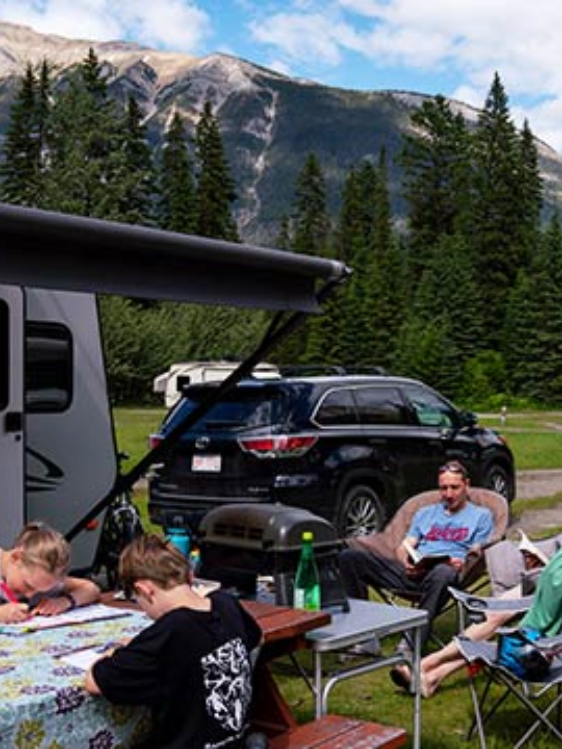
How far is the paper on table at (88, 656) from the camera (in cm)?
328.1
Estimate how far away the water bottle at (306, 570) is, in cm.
461.7
